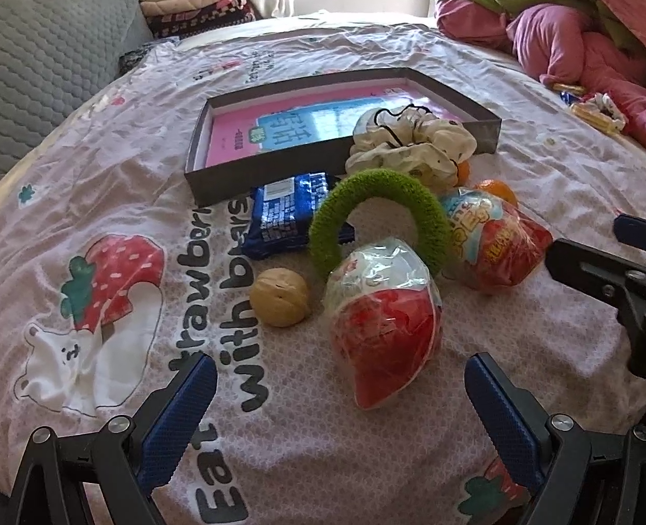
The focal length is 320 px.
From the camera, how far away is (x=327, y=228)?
0.548 ft

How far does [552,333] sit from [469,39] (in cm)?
100.9

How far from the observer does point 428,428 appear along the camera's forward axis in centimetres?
12.6

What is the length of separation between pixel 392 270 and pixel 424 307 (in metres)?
0.02

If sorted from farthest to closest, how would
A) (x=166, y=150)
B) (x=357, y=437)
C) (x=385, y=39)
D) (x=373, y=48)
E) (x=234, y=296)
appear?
(x=385, y=39) > (x=373, y=48) > (x=166, y=150) > (x=234, y=296) > (x=357, y=437)

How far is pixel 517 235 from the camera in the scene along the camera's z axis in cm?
14.5

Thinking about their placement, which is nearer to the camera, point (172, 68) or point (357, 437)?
point (357, 437)

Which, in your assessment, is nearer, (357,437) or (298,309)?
(357,437)

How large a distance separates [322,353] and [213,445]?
0.07 meters

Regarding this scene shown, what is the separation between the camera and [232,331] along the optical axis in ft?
0.57

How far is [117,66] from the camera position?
0.93m

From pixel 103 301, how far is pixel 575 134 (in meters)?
0.57

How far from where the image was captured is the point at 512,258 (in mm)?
146

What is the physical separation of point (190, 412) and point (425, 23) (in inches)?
50.10

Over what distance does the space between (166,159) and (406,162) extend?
0.907ft

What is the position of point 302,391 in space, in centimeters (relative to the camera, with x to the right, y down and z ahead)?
(-1.1, 6.3, 14.7)

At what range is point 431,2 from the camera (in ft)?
6.97

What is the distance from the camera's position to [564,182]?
235mm

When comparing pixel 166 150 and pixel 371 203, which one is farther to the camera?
pixel 166 150

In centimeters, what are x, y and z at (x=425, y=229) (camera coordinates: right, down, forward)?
(5.2, -1.7, 15.6)

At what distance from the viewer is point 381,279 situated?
0.403 feet

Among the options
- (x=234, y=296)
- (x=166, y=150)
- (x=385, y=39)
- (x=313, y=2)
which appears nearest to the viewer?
(x=234, y=296)

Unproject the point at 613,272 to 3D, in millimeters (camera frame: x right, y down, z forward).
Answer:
(108, 3, 83)
